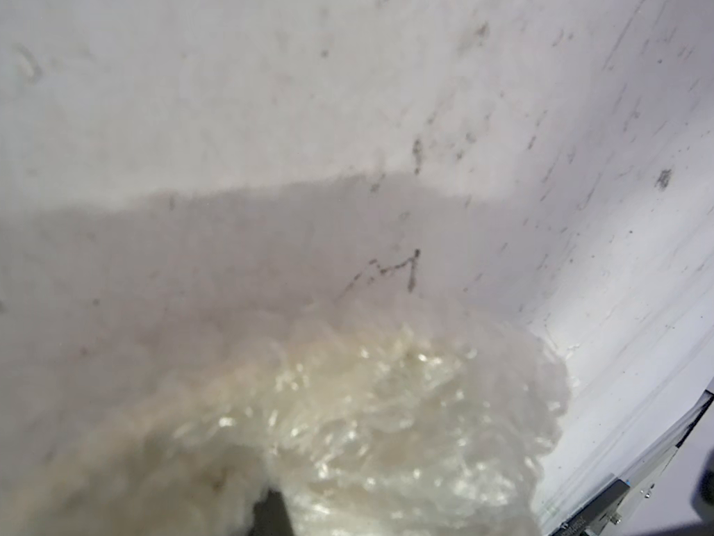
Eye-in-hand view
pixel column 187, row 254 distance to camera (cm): 6.4
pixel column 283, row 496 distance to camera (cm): 9.7
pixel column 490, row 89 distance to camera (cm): 9.1
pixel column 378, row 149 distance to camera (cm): 7.9
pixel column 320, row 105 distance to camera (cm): 6.7
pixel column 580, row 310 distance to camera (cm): 18.6
